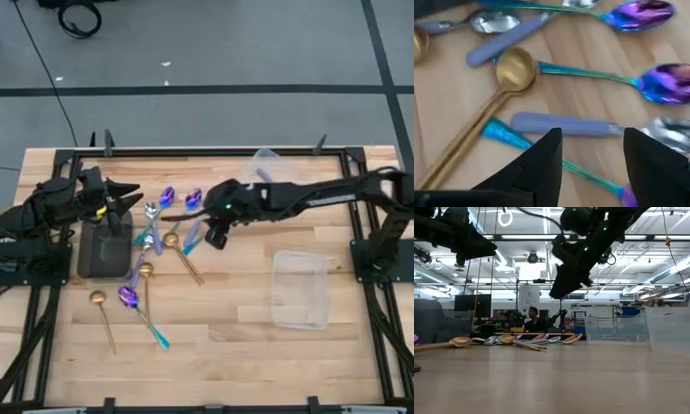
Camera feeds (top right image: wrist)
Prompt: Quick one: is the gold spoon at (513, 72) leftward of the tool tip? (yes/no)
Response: yes

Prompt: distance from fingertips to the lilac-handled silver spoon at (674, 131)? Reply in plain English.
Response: Distance from the claw tips to the lilac-handled silver spoon at (674, 131) is estimated at 0.138 m.

